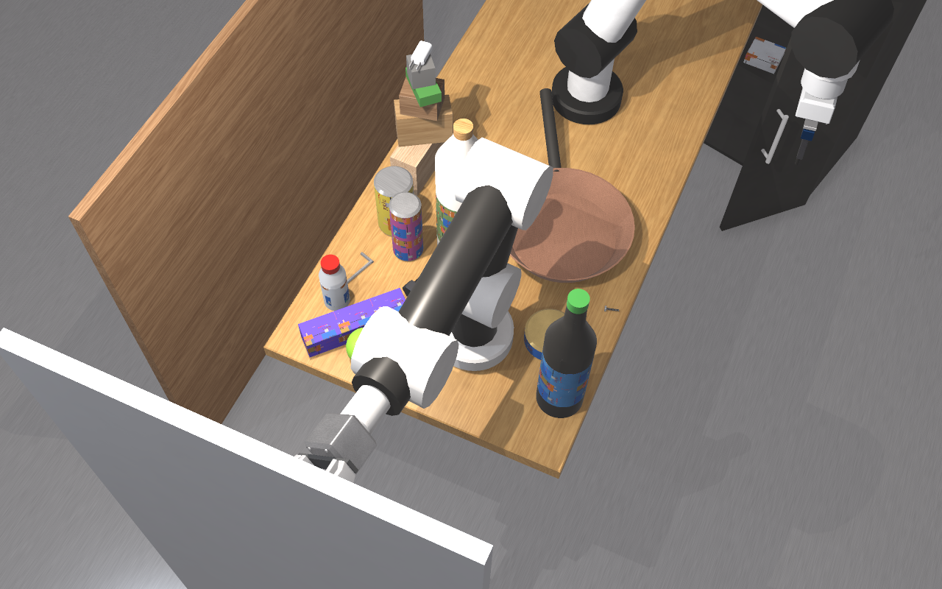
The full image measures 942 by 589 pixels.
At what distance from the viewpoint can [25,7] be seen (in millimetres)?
3066

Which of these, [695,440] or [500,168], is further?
[695,440]

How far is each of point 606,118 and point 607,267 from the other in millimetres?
354

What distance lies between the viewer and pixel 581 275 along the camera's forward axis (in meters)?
1.75

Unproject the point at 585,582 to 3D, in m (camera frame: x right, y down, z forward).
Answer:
(0.244, 0.615, 2.171)

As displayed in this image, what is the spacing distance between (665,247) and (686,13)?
2.320 feet

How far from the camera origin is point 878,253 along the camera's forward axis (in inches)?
103.52

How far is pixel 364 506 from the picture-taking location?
942mm

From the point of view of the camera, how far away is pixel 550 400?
5.147 feet

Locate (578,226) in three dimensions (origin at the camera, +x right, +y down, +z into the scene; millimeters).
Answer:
(191, -121, 1803)

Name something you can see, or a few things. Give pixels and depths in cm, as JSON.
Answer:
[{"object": "can", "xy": [406, 226], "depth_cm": 167.2}, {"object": "box", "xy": [344, 322], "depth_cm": 165.1}]

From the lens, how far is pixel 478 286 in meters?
1.50

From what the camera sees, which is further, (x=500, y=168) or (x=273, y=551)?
(x=500, y=168)

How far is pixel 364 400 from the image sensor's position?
1.28 metres

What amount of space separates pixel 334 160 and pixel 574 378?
3.683 feet

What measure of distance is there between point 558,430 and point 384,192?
48.3 centimetres

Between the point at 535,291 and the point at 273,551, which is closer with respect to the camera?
the point at 273,551

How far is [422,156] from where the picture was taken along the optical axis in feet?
5.85
